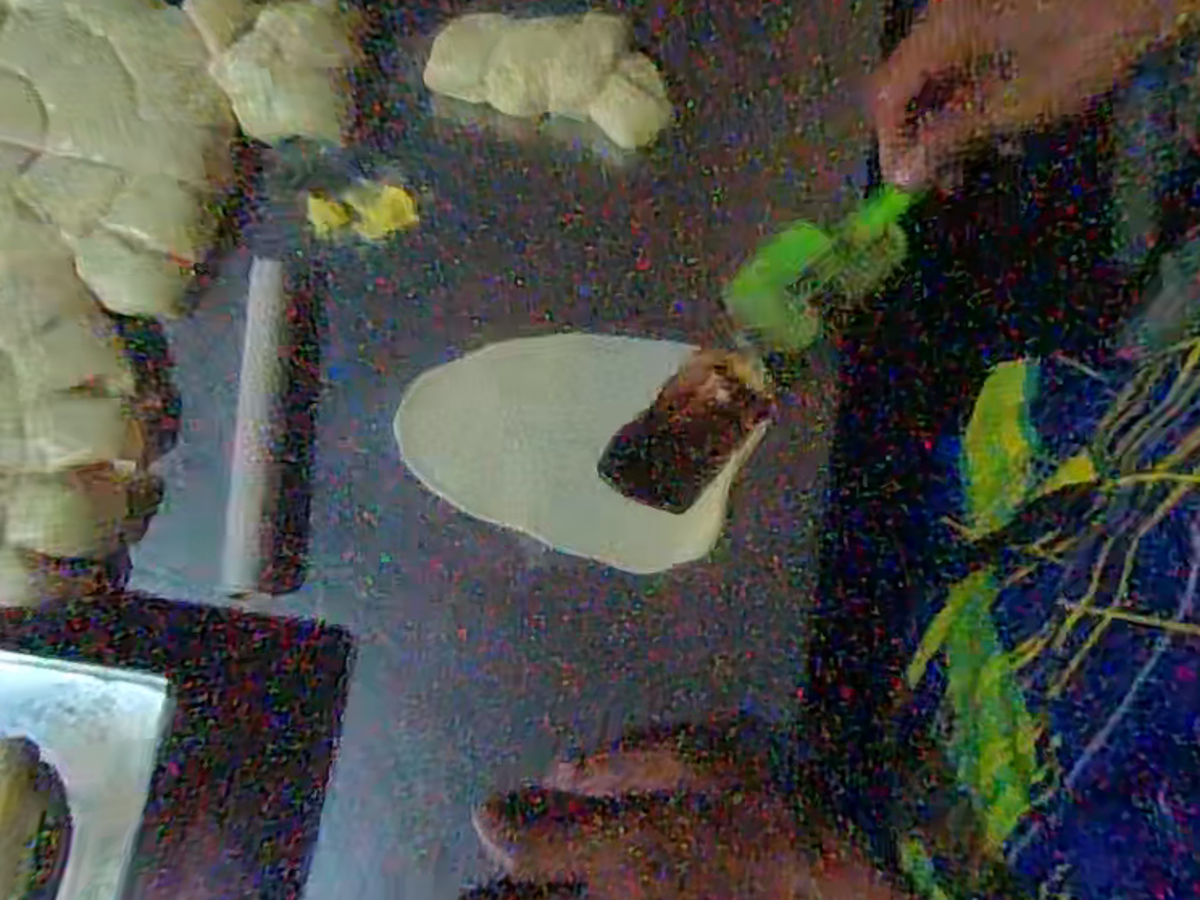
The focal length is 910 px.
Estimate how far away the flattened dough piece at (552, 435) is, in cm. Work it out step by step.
Edge pixels: (393, 425), (767, 425)
True size ≈ 18.9 cm
Size in the image = 767 − 393 = 374 px
Distance = focal length × true size / size in the image = 910 × 18.9 / 374 = 46.0 cm
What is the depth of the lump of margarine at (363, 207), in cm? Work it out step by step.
Edge pixels: (305, 212), (419, 212)
True size ≈ 6.2 cm
Size in the image = 419 − 305 = 114 px
Distance = focal length × true size / size in the image = 910 × 6.2 / 114 = 49.5 cm
